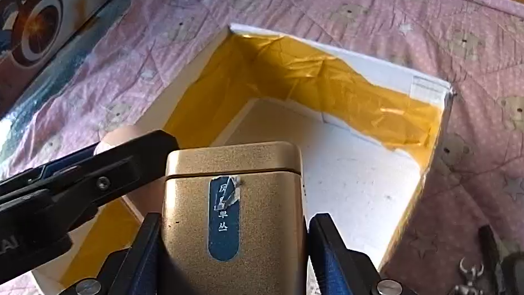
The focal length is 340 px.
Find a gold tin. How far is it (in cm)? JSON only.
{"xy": [231, 214], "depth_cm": 10.2}
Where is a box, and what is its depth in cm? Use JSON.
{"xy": [365, 120], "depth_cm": 32.8}
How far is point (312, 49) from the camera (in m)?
0.296
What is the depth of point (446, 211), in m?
0.281
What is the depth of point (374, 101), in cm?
29.8
